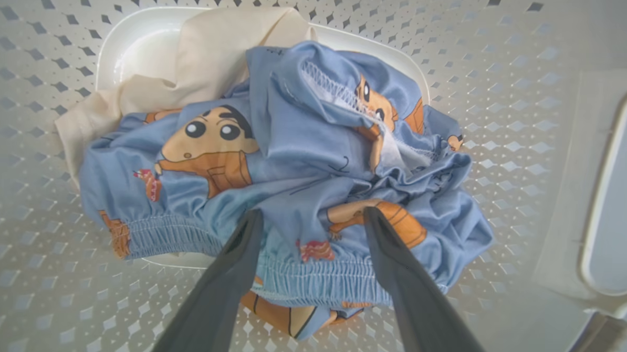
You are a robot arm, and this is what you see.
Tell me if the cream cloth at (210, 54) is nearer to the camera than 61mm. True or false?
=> false
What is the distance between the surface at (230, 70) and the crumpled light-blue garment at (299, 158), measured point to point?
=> 60mm
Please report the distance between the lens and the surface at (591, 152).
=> 113mm
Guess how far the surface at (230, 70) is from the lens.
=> 119mm
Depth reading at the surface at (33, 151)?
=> 102mm
